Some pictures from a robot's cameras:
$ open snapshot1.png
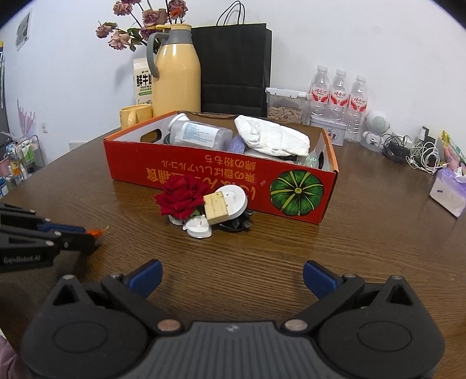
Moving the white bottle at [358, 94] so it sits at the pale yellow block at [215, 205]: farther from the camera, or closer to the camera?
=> Closer.
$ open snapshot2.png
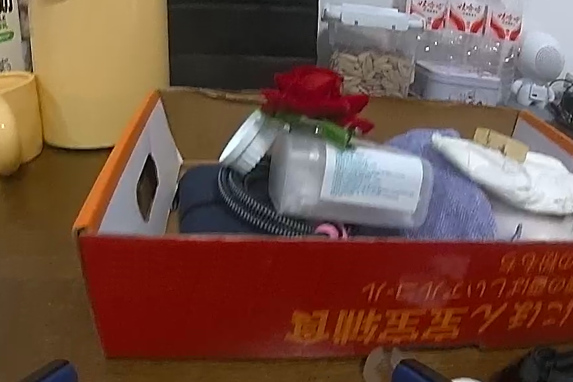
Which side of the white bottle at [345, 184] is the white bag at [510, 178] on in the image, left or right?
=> Right.
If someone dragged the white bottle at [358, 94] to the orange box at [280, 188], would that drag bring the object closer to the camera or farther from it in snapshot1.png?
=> Closer.
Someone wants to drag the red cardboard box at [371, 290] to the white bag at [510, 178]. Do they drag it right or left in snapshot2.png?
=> Right.
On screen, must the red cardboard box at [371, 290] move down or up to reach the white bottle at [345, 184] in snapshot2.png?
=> Up.
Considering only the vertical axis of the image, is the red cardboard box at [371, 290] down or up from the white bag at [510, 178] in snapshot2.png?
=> Down.
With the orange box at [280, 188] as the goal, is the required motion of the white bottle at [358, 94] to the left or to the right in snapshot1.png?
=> Left.
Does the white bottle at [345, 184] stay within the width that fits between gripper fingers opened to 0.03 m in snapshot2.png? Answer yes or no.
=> No.
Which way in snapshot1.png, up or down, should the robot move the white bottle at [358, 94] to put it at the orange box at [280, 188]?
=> Down.
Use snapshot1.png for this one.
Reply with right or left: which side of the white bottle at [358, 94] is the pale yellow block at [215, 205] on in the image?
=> Left.
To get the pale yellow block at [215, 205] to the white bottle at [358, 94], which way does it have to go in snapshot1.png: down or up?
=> Up.
